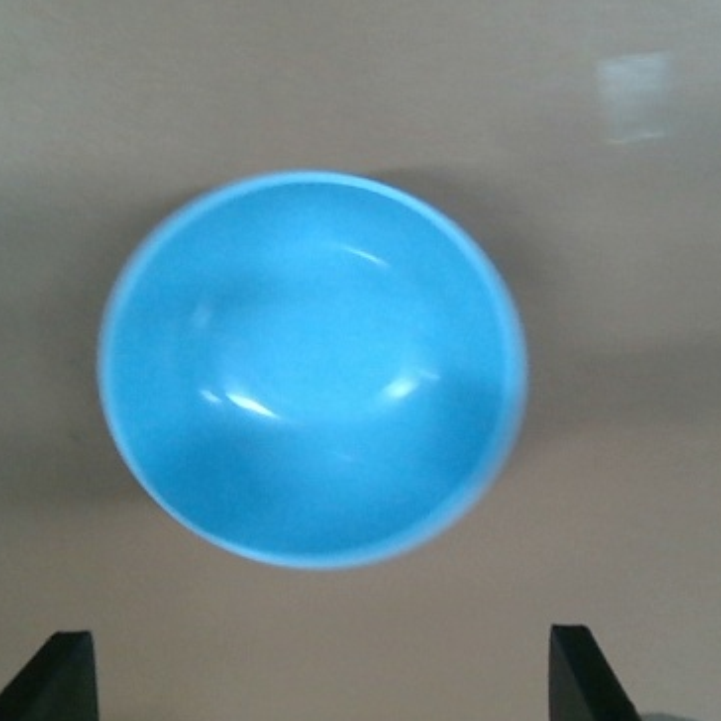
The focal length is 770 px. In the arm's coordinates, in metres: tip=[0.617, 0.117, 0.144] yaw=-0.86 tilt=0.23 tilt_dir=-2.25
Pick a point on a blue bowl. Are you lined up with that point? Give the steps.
Blue bowl: pixel (313, 359)
Going straight down, the gripper lands at: (331, 409)
Offset right in the image ≈ -0.006 m
Offset up in the image ≈ 0.019 m
Image right, in the arm's axes = (cos(yaw), sin(yaw)) = (cos(-0.86), sin(-0.86)) = (0.652, -0.758)
Image up, in the arm's axes = (-sin(yaw), cos(yaw)) = (0.758, 0.652)
Move = offset right × image right + offset up × image up = -0.006 × (0.652, -0.758) + 0.019 × (0.758, 0.652) = (0.010, 0.017) m
Goal = tip + move = (0.617, 0.117) + (0.010, 0.017) = (0.627, 0.134) m
Distance to move = √(0.010² + 0.017²) = 0.01972 m
Lined up (within 0.02 m)? 0.01972 < 0.02, so yes
